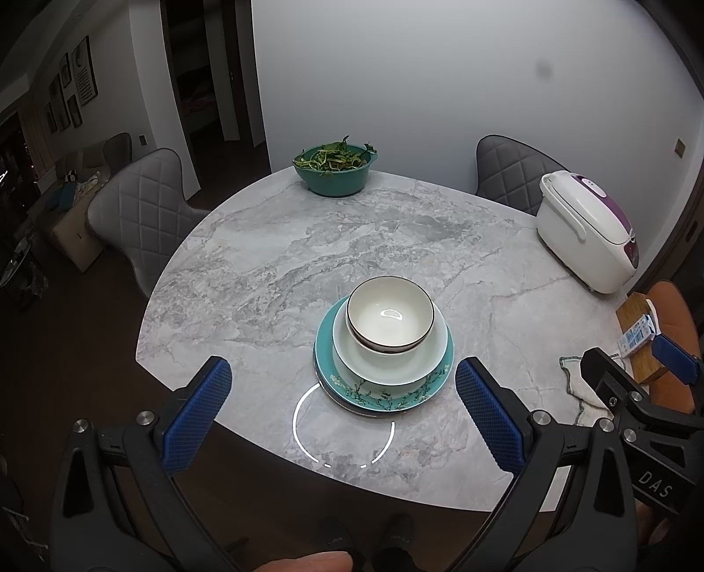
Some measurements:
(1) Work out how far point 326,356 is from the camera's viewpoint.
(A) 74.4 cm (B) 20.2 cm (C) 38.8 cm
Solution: (C) 38.8 cm
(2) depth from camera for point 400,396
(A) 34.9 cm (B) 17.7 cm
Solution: (A) 34.9 cm
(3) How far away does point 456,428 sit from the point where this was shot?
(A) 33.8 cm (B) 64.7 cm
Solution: (A) 33.8 cm
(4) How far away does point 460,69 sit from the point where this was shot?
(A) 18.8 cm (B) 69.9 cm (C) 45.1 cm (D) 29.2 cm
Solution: (B) 69.9 cm
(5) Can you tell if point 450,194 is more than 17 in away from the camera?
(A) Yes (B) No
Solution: (A) Yes
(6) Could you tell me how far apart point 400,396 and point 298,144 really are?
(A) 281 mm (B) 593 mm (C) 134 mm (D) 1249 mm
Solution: (D) 1249 mm
